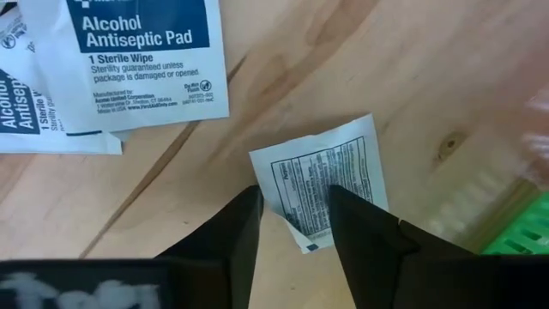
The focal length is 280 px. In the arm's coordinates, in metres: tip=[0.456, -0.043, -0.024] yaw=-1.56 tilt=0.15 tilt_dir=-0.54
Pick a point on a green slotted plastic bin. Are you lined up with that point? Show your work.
Green slotted plastic bin: pixel (523, 239)
Where the gripper would land: (300, 201)
Gap right in the picture ≈ 0.108 m
Gap up in the picture ≈ -0.025 m
Picture right, in the arm's axes = (cos(yaw), sin(yaw)) = (cos(-1.56), sin(-1.56)) = (0.011, -1.000)
Picture up, in the arm's axes = (-sin(yaw), cos(yaw)) = (1.000, 0.011)
Move = gap right · picture right + gap up · picture up = 0.108 · (0.011, -1.000) + (-0.025) · (1.000, 0.011) = (-0.024, -0.108) m
New position = tip + move = (0.456, -0.043) + (-0.024, -0.108) = (0.432, -0.151) m
Distance to move = √((-0.024)² + (-0.108)²) = 0.111 m
Lined up (within 0.02 m)? 0.111 ≥ 0.02, so no
